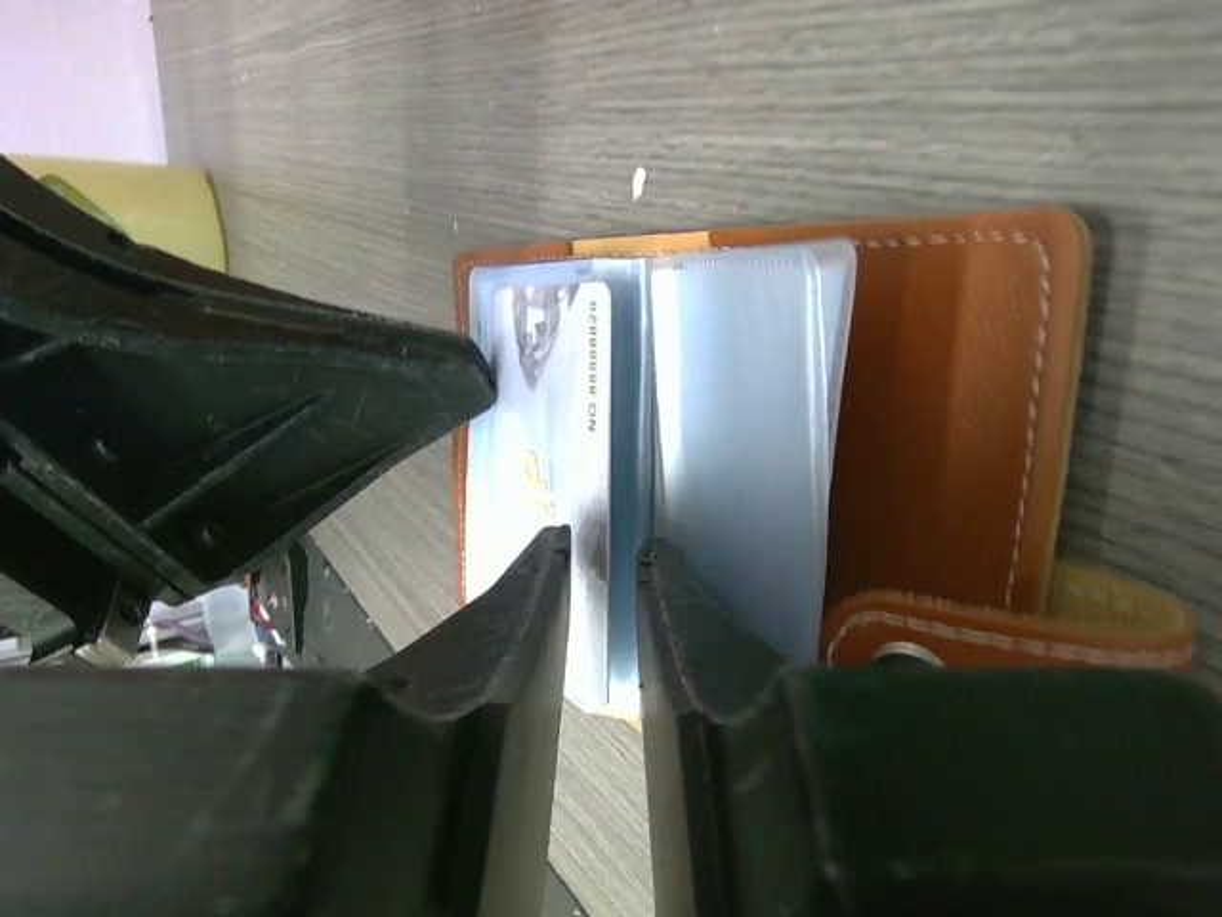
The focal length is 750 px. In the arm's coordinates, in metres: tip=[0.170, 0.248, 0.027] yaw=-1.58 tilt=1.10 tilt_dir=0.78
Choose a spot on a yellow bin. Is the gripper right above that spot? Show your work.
Yellow bin: pixel (163, 205)
Where the gripper would land: (599, 548)
Offset right in the image ≈ -0.397 m
Offset up in the image ≈ 0.103 m
Image right, in the arm's axes = (cos(yaw), sin(yaw)) = (cos(-1.58), sin(-1.58)) = (-0.009, -1.000)
Image up, in the arm's axes = (-sin(yaw), cos(yaw)) = (1.000, -0.009)
Move = offset right * image right + offset up * image up = -0.397 * (-0.009, -1.000) + 0.103 * (1.000, -0.009) = (0.107, 0.396) m
Goal = tip + move = (0.170, 0.248) + (0.107, 0.396) = (0.277, 0.644) m
Distance to move = sqrt(0.107^2 + 0.396^2) = 0.410 m
Lined up (within 0.02 m)? 0.410 >= 0.02, so no
